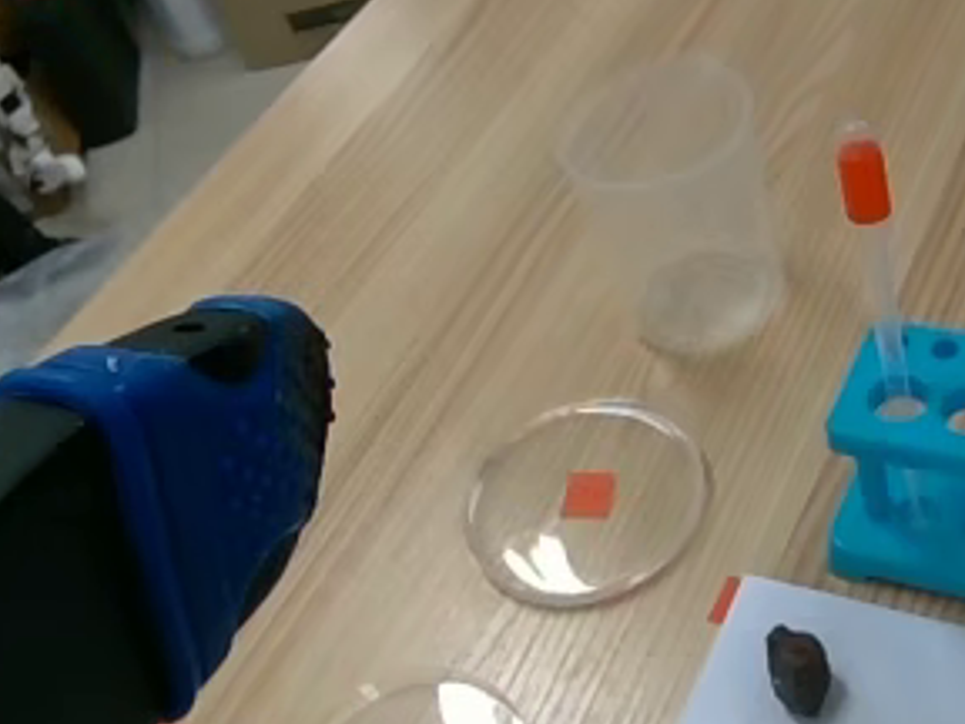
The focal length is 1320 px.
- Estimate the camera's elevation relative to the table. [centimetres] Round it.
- 37 cm.
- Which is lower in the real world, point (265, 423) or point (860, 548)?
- Point (860, 548).
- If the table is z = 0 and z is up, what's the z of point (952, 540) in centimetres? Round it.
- 2 cm.
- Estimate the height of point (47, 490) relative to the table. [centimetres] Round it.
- 31 cm.
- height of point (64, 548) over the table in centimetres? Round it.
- 31 cm.
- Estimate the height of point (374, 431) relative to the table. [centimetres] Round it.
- 0 cm.
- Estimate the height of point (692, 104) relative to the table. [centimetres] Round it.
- 8 cm.
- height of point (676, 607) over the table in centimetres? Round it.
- 0 cm.
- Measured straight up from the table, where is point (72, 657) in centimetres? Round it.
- 30 cm.
